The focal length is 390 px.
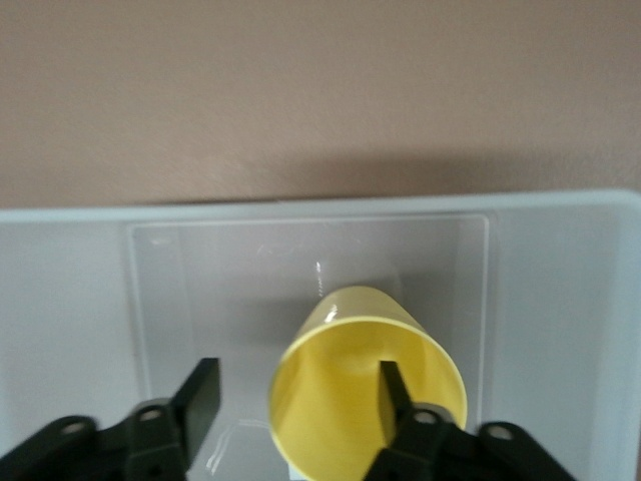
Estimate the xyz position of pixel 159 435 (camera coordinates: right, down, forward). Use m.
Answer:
(-0.043, 0.050, 0.102)

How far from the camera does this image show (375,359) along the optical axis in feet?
0.760

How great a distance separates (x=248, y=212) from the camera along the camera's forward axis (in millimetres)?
225

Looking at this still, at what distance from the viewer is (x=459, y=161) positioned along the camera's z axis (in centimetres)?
21.5

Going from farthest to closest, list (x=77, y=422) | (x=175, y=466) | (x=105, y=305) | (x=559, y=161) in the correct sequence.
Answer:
(x=105, y=305), (x=559, y=161), (x=77, y=422), (x=175, y=466)

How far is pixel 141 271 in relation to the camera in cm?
23.3

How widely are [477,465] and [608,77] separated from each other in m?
0.211

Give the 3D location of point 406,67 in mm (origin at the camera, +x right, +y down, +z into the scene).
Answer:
(45, -96, 209)

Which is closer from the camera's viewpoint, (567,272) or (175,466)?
(175,466)

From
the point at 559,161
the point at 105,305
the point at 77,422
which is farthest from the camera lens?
the point at 105,305

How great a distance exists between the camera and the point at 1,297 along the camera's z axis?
0.782ft

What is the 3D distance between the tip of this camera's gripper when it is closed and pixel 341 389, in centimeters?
5.9

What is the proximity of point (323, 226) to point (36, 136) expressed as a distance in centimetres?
17.5

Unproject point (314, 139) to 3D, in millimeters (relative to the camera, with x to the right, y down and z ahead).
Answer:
(-5, -59, 218)

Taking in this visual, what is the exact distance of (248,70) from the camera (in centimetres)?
21.4

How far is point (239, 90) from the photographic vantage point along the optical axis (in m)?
0.216

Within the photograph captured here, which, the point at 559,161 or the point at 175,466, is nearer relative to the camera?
the point at 175,466

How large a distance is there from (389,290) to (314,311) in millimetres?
47

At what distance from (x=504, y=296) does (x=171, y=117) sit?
21.7cm

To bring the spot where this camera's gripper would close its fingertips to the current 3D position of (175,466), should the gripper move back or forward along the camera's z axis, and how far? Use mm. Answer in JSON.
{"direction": "back", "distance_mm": 79}

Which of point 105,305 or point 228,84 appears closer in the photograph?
point 228,84

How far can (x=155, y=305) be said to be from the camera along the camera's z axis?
0.237m

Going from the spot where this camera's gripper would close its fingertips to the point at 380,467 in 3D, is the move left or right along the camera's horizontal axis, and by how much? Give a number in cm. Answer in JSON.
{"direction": "right", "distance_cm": 2.3}

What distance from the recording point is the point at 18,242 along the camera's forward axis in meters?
0.233

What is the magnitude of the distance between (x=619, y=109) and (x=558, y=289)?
102 mm

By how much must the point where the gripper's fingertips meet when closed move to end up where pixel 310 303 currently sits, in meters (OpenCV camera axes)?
(0.003, -0.027, 0.068)

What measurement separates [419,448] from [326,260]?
5.51 inches
